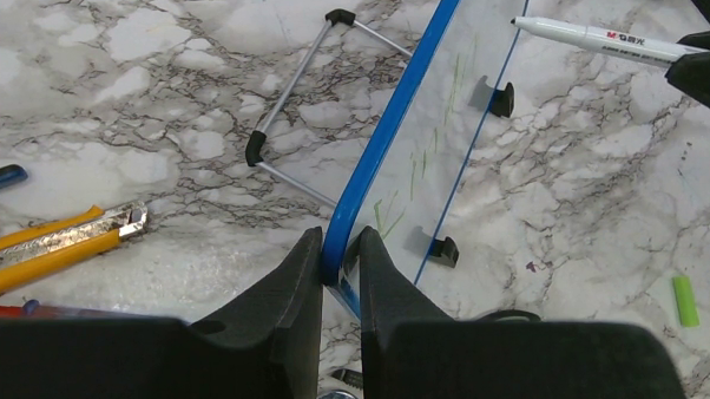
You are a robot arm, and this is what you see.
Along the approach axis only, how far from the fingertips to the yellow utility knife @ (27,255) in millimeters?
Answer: Close to 62 millimeters.
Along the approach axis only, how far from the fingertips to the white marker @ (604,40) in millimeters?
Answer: Close to 87 millimeters.
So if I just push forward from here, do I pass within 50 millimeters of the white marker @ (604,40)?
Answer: no
